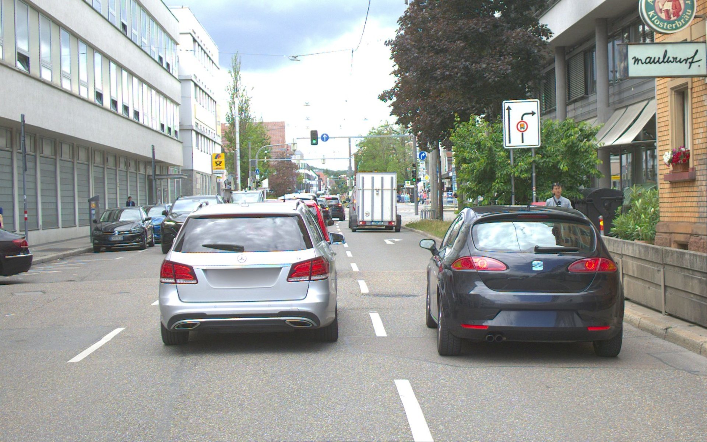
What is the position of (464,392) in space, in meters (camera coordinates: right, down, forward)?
(0.89, 1.38, 9.94)

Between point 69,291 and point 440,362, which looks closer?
point 440,362

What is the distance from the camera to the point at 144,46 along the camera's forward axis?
62.5 meters

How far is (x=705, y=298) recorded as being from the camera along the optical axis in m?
13.4

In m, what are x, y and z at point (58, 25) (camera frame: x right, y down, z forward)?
(-10.25, -6.65, 44.20)

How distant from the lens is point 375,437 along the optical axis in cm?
815

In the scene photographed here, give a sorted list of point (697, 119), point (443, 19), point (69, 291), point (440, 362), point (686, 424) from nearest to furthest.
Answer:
point (686, 424), point (440, 362), point (697, 119), point (69, 291), point (443, 19)

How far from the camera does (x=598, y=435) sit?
8.22 meters

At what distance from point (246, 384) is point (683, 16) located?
1061 centimetres

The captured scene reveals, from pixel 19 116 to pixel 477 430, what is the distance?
31.6 metres

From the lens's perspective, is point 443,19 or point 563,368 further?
point 443,19

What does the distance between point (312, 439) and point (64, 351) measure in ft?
20.2

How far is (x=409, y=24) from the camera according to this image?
4093cm

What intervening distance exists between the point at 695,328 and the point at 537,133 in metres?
17.9

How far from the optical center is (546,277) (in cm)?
1118

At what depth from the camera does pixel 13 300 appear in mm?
21448

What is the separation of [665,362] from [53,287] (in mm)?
14785

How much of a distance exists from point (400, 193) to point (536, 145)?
2121 cm

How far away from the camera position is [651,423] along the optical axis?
8.60 metres

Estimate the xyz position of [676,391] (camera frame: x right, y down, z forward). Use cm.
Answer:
(265, 142, 1028)

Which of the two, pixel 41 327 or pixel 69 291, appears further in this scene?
pixel 69 291

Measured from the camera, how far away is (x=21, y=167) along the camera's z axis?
41.8 m

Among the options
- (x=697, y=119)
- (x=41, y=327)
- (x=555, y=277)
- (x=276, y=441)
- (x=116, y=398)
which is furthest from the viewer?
(x=697, y=119)
